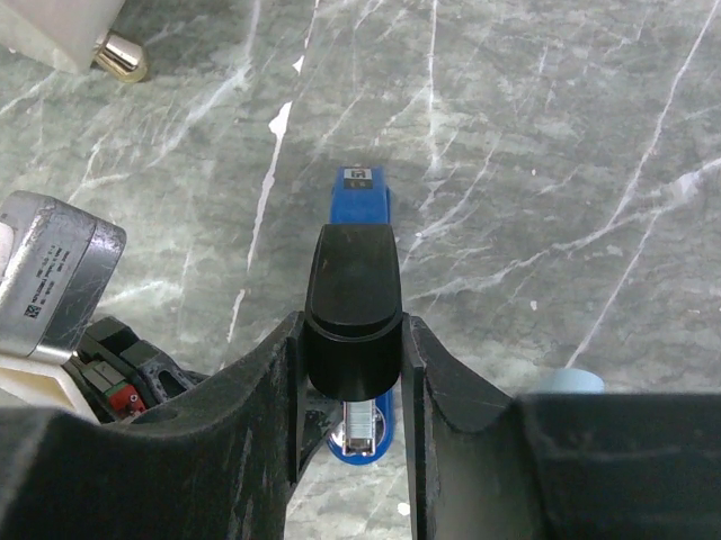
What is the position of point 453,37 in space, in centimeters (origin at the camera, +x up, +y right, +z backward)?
(13.7, 5.5, -28.5)

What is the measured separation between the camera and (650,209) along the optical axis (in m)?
0.27

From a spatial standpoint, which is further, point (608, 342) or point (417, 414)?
point (608, 342)

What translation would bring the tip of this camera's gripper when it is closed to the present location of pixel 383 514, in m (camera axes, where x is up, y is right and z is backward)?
(-0.114, 0.013, -0.114)

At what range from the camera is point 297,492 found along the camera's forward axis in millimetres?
268

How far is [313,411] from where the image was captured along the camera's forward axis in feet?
0.78

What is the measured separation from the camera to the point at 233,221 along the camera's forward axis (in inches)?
11.24

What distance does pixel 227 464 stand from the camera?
7.0 centimetres

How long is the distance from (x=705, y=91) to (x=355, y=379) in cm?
27.5

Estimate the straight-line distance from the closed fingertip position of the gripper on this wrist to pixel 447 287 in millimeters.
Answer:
132

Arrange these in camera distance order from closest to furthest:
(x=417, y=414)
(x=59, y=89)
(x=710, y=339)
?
(x=417, y=414)
(x=710, y=339)
(x=59, y=89)

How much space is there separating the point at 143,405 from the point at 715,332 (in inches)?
11.07

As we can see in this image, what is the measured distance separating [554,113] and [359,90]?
113mm

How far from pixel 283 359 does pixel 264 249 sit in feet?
0.58

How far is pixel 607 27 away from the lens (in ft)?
0.91

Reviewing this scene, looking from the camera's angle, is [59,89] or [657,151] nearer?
[657,151]

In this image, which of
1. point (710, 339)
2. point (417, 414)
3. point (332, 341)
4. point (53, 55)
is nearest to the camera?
point (417, 414)

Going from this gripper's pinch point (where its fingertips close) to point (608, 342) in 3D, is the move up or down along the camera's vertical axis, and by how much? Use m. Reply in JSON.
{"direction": "down", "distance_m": 0.022}

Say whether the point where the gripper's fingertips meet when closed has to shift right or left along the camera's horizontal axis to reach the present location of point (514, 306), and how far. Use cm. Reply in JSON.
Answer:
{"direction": "right", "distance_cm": 8.6}

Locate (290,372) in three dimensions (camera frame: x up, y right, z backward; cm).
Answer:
(-2.5, -1.7, -12.0)

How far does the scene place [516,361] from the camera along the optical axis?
10.44 inches

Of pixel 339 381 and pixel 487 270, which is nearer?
pixel 339 381

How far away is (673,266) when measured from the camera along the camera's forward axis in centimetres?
26.3

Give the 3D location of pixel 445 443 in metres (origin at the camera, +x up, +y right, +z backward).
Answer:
(-0.025, 0.012, -0.071)

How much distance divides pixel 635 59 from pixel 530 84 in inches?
2.49

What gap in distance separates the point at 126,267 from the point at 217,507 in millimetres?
253

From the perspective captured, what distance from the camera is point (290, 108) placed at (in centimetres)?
28.9
